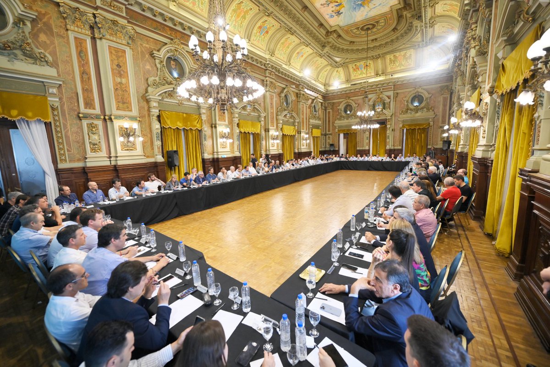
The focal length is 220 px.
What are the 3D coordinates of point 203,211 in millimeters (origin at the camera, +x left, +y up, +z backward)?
(2089, -826, -6559)

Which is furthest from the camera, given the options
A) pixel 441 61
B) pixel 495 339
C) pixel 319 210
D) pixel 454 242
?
pixel 441 61

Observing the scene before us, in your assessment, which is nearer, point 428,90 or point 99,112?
point 99,112

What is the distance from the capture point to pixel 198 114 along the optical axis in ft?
30.6

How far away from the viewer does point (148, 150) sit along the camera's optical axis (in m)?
7.86

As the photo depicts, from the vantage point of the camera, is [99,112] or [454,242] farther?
[99,112]

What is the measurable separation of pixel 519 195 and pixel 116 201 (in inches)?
285

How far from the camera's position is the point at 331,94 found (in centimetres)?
1820

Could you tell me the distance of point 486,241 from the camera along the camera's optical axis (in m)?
4.15

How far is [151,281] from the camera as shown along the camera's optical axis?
1.85m

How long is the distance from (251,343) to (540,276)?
3.10 metres

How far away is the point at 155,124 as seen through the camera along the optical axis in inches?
311

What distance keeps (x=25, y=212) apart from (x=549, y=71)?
6.05 m

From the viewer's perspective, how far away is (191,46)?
4.43 meters

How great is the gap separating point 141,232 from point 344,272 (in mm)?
2698

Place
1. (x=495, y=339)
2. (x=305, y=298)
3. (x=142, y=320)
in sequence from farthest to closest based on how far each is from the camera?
(x=495, y=339) > (x=305, y=298) > (x=142, y=320)

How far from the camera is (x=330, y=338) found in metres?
1.39

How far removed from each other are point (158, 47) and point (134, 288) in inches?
352

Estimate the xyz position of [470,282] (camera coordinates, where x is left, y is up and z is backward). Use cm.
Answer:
(-266, -135, -305)

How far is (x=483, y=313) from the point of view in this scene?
250cm

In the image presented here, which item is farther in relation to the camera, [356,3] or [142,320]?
[356,3]

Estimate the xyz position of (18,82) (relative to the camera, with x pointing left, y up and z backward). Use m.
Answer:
(6.04, 2.37, -5.27)

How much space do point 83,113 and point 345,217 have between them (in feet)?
25.6
